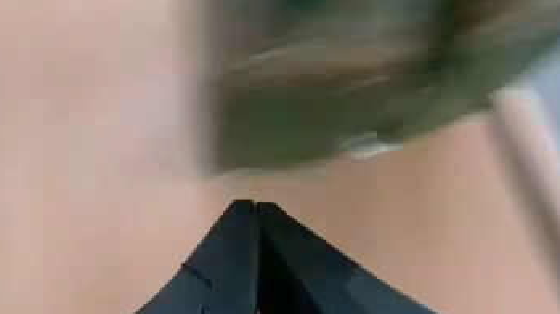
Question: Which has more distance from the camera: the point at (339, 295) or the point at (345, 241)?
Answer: the point at (345, 241)

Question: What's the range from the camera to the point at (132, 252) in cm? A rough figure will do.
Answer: 20 cm

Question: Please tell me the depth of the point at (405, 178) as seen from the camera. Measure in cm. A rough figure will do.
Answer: 20 cm

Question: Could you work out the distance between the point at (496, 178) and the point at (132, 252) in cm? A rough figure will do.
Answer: 13 cm

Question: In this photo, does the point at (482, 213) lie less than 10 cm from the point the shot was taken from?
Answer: no

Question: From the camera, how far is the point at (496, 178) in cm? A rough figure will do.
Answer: 19 cm

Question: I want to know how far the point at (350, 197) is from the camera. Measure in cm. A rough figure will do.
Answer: 19 cm

